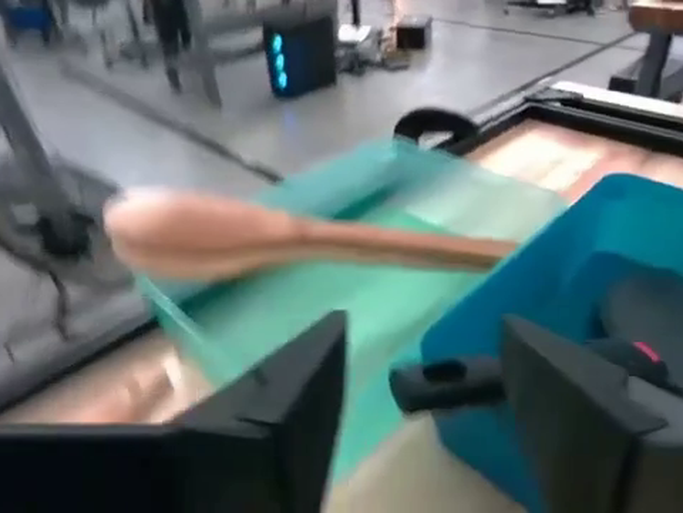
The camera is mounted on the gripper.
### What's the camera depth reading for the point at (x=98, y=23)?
3.620 metres.

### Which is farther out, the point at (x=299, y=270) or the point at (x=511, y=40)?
The point at (x=511, y=40).

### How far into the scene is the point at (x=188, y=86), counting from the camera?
3.276 metres.

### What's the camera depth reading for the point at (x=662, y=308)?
0.316 metres.

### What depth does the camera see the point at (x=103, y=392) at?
0.303 metres.

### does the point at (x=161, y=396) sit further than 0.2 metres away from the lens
Yes.

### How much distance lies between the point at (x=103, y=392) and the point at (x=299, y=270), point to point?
0.164 metres.

